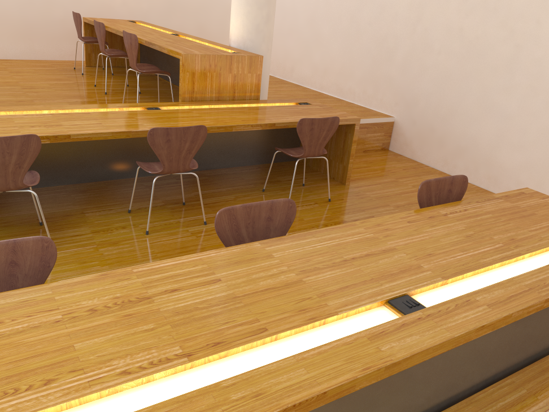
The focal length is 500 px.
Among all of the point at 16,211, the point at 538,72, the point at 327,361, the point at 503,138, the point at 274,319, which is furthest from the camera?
the point at 503,138

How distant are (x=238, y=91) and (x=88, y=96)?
166cm

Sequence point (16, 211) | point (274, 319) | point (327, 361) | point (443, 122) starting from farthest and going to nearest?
point (443, 122), point (16, 211), point (274, 319), point (327, 361)

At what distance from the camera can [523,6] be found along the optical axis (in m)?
4.20

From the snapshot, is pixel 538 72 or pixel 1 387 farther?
pixel 538 72

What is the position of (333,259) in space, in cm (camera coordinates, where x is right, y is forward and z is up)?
(22, 186, -20)

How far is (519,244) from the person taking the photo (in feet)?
7.05

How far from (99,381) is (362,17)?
215 inches

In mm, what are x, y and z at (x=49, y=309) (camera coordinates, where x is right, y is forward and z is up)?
(-637, 1417, -295)

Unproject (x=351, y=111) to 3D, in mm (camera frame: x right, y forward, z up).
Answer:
(863, 5617, 1062)

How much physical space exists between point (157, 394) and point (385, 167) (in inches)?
165

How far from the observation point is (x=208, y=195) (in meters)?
3.91

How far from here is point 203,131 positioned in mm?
3154

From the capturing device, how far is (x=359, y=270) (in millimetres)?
1801

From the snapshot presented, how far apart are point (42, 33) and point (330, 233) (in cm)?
612

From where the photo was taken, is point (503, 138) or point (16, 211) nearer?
point (16, 211)

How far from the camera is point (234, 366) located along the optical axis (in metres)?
1.31

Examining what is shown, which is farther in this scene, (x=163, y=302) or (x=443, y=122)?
(x=443, y=122)

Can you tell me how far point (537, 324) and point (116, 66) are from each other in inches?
249

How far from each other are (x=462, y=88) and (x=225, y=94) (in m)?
2.27

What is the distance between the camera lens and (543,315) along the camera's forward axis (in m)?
1.83

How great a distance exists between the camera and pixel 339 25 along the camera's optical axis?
6104 mm

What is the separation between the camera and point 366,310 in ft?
5.27
